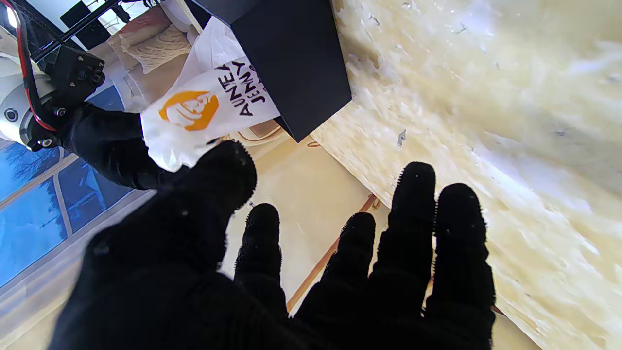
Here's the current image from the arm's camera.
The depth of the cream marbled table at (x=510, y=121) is 14.3 cm.
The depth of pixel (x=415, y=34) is 15.5 cm.
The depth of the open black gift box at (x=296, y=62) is 21.1 cm.
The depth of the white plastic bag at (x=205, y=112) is 22.3 cm.
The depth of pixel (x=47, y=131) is 27.1 cm.
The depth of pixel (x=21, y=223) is 61.5 cm.
